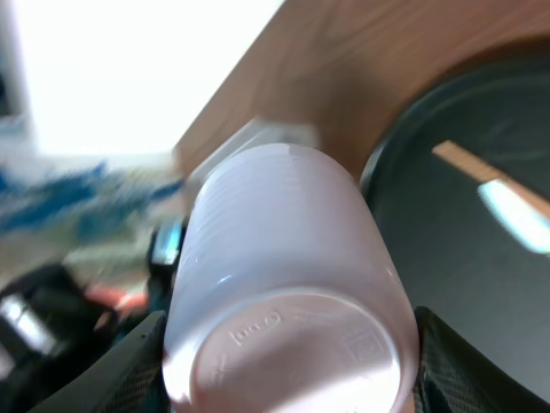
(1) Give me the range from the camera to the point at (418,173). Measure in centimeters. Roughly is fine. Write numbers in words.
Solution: Forty centimetres.
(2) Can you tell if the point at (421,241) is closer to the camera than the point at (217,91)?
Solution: Yes.
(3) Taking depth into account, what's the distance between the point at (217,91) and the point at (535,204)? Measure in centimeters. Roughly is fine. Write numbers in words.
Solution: Sixty-nine centimetres.
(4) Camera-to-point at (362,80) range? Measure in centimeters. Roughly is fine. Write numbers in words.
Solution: Forty-six centimetres.
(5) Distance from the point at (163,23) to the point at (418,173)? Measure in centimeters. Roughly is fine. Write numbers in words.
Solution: Forty-six centimetres.
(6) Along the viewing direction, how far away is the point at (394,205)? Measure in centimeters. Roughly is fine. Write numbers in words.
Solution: Forty-three centimetres.
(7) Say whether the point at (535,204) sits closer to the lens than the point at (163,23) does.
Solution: Yes.
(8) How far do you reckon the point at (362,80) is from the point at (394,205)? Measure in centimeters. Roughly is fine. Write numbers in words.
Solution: Sixteen centimetres.
